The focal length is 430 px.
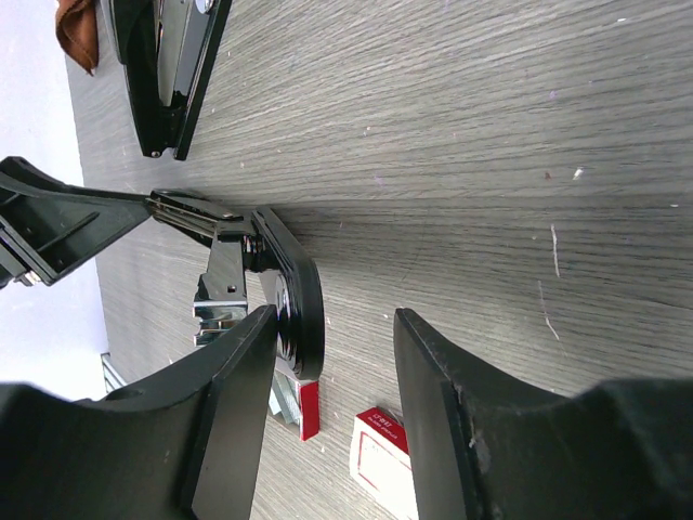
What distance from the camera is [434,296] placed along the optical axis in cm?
17.8

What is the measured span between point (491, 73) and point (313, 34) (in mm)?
103

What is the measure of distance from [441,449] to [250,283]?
0.232 meters

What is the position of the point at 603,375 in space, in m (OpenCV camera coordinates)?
(0.082, 0.035, 0.132)

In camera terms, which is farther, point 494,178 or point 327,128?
point 327,128

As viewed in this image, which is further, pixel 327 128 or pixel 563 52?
pixel 327 128

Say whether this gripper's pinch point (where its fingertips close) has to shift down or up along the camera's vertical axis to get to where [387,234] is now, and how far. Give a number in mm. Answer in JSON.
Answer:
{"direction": "up", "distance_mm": 32}

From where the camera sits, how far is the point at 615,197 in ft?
0.400

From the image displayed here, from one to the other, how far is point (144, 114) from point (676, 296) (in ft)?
1.051

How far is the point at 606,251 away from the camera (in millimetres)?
126

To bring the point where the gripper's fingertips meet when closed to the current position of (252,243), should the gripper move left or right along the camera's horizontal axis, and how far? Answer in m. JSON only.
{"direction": "left", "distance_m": 0.042}

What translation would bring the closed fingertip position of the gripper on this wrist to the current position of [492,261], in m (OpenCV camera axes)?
(0.057, -0.019, 0.006)

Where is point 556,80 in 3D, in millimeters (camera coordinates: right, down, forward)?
(66, -56, 129)

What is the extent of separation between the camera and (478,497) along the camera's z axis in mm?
67

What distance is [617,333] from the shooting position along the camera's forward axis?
0.417ft

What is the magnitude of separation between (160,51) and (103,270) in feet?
1.587

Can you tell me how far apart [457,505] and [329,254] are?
0.161 metres

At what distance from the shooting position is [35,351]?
707mm

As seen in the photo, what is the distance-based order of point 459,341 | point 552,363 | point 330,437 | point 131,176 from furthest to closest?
point 131,176
point 330,437
point 459,341
point 552,363

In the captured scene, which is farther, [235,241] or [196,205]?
[196,205]

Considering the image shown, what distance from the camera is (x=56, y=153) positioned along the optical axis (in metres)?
0.675

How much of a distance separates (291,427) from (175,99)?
24.8cm

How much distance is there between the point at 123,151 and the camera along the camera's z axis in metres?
0.475

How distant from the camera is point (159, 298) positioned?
46.0 cm

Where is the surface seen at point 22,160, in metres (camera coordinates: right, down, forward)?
(-0.259, -0.085, 0.342)

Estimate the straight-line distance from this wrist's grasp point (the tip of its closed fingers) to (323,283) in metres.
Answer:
0.086

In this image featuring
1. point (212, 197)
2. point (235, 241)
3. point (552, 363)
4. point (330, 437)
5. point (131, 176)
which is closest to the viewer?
point (552, 363)
